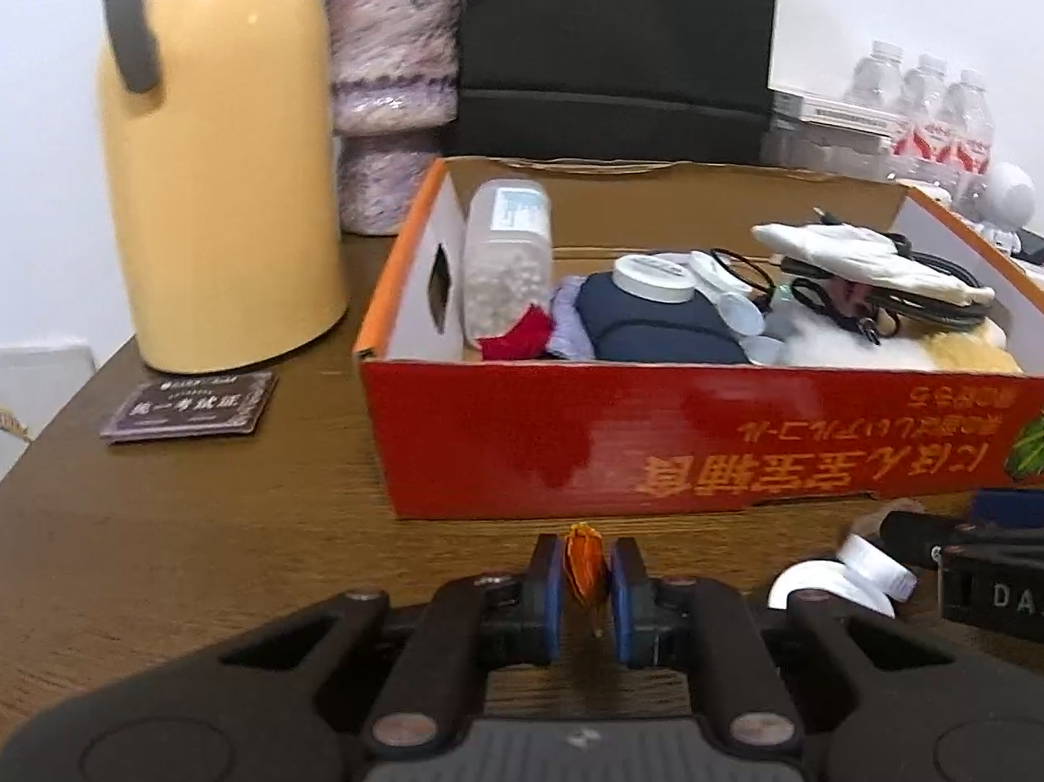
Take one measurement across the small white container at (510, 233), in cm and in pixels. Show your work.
Physical size ~ 4.0 cm
Opposite edges: (463, 262), (551, 262)
Size in the image = 551 - 463 = 88 px
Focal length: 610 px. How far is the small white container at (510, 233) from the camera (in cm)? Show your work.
Distance from the camera = focal length * physical size / size in the image = 610 * 4.0 / 88 = 27.7 cm
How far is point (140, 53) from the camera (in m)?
0.177
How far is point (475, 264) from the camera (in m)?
0.263
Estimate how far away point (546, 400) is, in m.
0.177
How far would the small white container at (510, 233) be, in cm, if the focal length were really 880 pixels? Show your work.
Distance from the camera = focal length * physical size / size in the image = 880 * 4.0 / 88 = 40.0 cm
